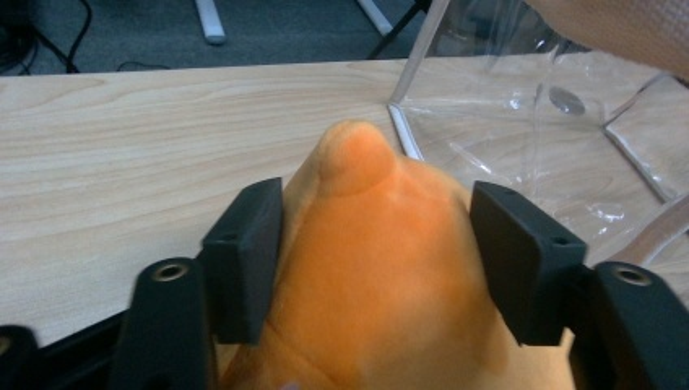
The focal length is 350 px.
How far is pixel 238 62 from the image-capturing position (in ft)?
4.13

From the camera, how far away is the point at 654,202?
314 mm

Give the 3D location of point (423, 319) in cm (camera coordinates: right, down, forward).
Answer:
(1.9, 3.0, 8.5)

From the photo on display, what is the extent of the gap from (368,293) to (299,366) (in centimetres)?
2.3

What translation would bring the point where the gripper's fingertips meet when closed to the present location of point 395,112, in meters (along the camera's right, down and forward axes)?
(0.034, -0.073, 0.194)

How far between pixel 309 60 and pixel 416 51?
117.7 centimetres

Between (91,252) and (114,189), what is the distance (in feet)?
0.14

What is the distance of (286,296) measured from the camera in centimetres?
8.9

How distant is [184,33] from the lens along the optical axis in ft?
4.26

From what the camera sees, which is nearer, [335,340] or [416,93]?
[335,340]

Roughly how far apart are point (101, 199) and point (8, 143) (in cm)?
7.0

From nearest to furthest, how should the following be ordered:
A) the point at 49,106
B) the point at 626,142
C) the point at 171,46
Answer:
the point at 49,106
the point at 626,142
the point at 171,46

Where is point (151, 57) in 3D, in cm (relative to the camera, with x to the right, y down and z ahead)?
(-65.3, -46.8, 118.8)

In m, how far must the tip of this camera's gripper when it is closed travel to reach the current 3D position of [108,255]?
0.16

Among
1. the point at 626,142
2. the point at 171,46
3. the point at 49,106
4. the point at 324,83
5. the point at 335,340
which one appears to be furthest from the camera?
the point at 171,46

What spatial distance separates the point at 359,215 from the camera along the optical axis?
97mm

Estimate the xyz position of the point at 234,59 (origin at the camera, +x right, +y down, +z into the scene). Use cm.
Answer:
(-39.5, -49.1, 126.6)

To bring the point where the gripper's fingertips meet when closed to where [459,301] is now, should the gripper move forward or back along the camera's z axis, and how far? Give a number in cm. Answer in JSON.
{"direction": "back", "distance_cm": 2.3}

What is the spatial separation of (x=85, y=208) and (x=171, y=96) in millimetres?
106

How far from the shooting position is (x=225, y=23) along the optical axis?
138.1cm

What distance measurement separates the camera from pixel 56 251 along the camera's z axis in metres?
0.18

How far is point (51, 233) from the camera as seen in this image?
0.19 meters

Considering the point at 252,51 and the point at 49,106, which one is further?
the point at 252,51

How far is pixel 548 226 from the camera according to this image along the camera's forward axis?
0.08 m

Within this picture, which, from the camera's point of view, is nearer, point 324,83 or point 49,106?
point 49,106

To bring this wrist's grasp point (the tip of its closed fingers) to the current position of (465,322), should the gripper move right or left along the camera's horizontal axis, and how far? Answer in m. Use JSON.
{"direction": "right", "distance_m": 0.020}

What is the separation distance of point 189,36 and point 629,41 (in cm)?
145.1
